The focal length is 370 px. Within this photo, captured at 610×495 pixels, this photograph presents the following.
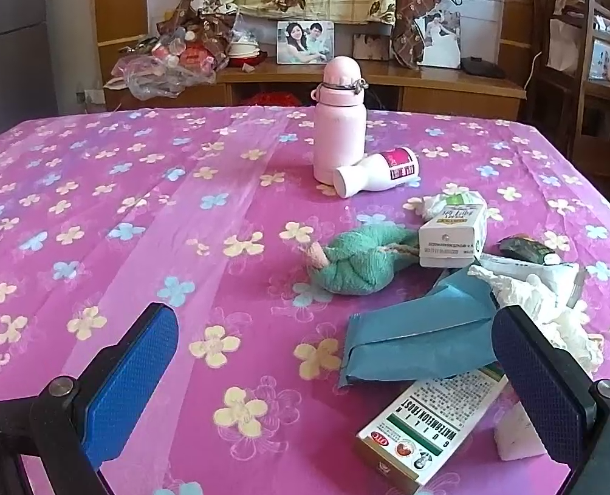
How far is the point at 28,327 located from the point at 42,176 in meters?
0.40

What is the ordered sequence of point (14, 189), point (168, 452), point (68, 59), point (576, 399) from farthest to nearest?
point (68, 59) > point (14, 189) > point (168, 452) > point (576, 399)

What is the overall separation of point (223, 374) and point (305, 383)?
6.2cm

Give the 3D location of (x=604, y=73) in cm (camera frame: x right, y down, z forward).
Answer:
(122.6, -68.7, 104.0)

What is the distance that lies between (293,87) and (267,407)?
1470mm

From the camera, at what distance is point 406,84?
1350mm

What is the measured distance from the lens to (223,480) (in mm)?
199

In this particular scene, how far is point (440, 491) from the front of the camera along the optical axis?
0.606 feet

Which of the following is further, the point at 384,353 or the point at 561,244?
the point at 561,244

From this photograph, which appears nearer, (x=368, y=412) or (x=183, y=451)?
(x=183, y=451)

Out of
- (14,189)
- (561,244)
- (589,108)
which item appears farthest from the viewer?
(589,108)

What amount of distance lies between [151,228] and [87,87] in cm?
193.4

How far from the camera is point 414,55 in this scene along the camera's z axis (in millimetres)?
1425

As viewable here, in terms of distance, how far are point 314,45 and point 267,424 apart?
158.1 cm

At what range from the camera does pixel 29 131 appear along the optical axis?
0.80 m

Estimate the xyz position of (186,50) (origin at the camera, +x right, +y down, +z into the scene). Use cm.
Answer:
(-52.2, -81.6, 137.2)

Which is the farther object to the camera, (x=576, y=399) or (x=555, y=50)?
(x=555, y=50)

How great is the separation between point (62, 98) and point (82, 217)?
1984 millimetres

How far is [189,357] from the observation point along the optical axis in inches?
10.95

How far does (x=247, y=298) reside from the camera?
0.33m

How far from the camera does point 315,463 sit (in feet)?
0.69

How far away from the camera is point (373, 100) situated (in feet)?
4.86

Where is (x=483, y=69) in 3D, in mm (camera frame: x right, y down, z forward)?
(820, -811, 1439)
